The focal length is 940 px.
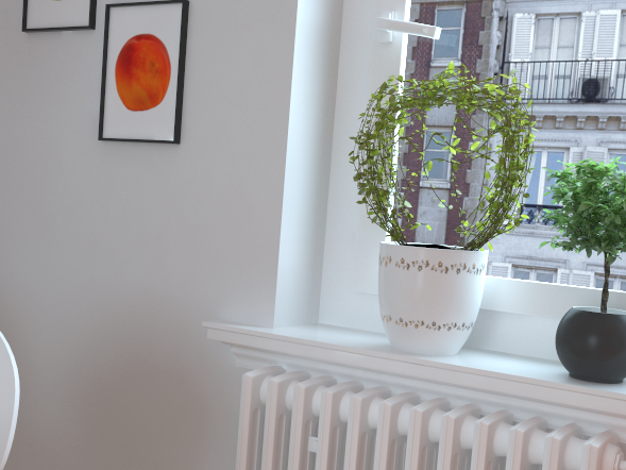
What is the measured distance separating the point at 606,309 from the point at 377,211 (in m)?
0.49

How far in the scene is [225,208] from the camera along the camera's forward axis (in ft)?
6.89

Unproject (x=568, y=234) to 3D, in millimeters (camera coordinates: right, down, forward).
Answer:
(470, 0, 1742)

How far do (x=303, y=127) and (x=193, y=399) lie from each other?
2.18ft

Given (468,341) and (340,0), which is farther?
(340,0)

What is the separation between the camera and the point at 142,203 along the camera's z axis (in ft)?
7.33

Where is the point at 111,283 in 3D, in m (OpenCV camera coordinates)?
(-0.49, 0.12, 2.29)

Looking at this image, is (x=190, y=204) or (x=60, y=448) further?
(x=60, y=448)

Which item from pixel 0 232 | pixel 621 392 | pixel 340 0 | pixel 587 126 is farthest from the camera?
pixel 0 232

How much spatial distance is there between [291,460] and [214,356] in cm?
38

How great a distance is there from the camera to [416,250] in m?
1.78

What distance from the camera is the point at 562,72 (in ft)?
6.14

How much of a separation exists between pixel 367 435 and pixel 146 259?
74cm

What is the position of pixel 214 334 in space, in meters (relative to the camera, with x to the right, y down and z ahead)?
(-0.22, 0.22, 2.04)

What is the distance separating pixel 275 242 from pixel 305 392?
358mm

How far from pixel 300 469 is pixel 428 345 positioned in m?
0.35

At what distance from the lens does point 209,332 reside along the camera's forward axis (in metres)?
2.05

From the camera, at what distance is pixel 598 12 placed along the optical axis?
1.84 metres

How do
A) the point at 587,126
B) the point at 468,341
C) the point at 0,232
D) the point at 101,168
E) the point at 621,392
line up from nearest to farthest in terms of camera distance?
the point at 621,392 < the point at 587,126 < the point at 468,341 < the point at 101,168 < the point at 0,232

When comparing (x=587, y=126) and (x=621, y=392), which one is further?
(x=587, y=126)

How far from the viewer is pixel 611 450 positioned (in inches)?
61.2

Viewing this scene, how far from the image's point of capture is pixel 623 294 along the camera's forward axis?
5.87 feet

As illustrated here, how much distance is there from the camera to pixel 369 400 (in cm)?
179
